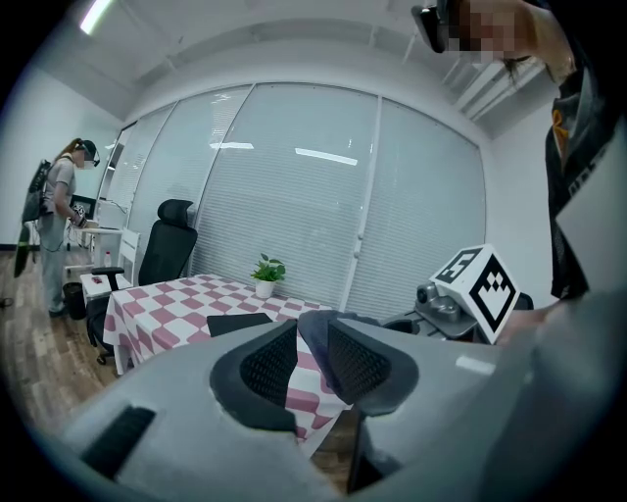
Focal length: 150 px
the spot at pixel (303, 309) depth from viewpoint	70.3 cm
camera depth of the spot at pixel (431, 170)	81.7 cm
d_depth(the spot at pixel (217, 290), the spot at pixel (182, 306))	23.4 cm
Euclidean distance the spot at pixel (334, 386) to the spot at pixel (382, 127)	133.3 cm
